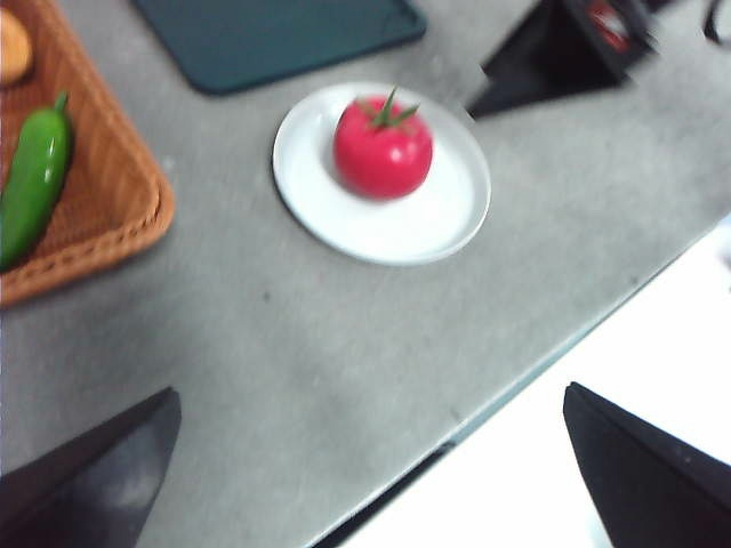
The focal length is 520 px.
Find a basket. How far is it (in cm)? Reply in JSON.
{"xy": [115, 208], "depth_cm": 35.5}
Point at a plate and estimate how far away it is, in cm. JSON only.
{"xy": [415, 228], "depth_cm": 42.8}
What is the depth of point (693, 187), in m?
0.54
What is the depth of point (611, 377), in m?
0.41
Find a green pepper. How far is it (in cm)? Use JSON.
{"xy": [34, 185], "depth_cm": 33.3}
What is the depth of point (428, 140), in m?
0.41
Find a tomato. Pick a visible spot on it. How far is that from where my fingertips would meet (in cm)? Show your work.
Where the fingertips would meet: pixel (378, 399), depth ≈ 12.3 cm
Tomato: pixel (382, 143), depth ≈ 38.6 cm
Forward = object depth − fingertip depth = 38.6 − 12.3 = 26.3 cm
Right of the fingertips ≈ 0.5 cm
Down from the fingertips ≈ -12.8 cm
Straight-line distance = √(forward² + right² + down²) = √(26.3² + 0.5² + (-12.8)²) = 29.3 cm
